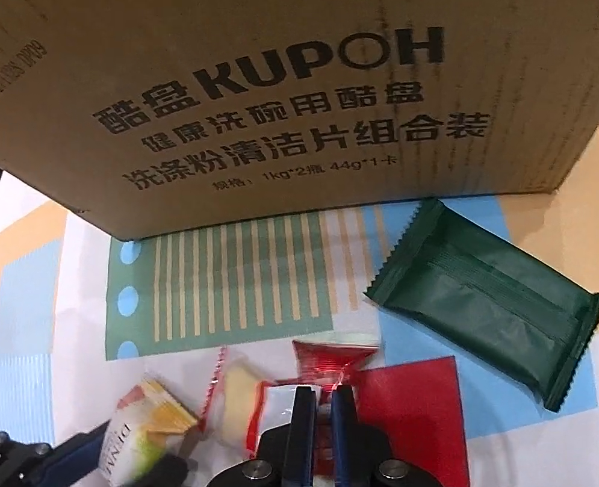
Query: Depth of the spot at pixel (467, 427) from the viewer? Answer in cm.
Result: 12.3 centimeters.
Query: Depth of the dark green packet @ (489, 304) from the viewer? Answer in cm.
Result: 12.8 centimeters.
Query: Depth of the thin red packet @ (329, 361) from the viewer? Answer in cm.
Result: 13.6 centimeters.
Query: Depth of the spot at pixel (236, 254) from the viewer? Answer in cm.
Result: 18.2 centimeters.
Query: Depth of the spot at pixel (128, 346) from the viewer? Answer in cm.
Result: 18.4 centimeters.
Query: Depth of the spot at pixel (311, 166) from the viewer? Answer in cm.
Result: 13.5 centimeters.
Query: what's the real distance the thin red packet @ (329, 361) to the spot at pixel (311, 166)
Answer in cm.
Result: 7.4 centimeters.
